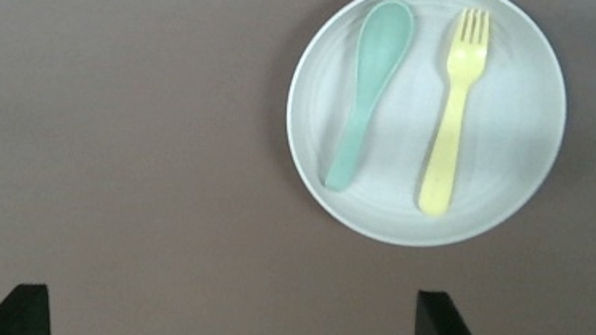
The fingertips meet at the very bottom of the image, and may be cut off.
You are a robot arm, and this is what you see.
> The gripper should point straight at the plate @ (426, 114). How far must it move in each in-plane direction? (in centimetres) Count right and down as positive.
12.6, -1.7
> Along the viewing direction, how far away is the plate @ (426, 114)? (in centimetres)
47.0
